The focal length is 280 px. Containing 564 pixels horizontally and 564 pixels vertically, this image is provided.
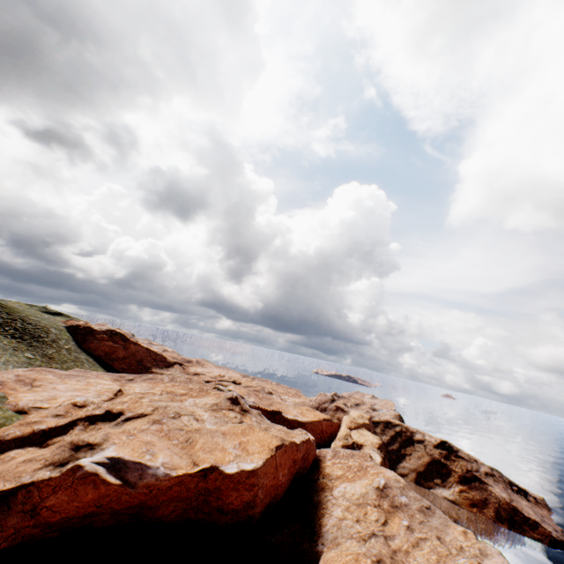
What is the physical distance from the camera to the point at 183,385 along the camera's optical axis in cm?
5497

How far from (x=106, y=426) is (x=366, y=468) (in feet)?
121

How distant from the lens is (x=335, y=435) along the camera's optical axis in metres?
62.4

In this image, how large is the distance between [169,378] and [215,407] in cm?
1370

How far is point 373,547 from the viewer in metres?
29.1

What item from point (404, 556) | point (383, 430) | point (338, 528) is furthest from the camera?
point (383, 430)

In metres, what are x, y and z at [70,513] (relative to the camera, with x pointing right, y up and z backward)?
(-15.71, -17.21, -20.98)

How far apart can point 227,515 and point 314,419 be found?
34.0 metres

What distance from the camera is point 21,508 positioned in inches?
796

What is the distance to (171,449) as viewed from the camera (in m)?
29.2

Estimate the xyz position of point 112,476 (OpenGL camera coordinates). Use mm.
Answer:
(-13469, -15429, -22391)

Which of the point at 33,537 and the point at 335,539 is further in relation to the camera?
the point at 335,539

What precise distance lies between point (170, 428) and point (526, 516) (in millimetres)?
63164

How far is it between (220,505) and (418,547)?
2139 centimetres

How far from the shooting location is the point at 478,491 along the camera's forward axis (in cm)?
5447

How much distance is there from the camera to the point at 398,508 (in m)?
34.8

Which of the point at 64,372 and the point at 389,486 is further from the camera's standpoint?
the point at 64,372

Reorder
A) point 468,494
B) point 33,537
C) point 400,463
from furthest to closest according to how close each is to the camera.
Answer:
1. point 400,463
2. point 468,494
3. point 33,537

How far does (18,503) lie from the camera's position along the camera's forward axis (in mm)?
20359

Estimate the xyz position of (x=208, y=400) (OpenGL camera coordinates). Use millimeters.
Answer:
(-13300, -21423, -50969)

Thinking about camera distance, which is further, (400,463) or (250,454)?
(400,463)

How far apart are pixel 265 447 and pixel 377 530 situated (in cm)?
1549

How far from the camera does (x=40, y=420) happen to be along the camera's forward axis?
29.2m
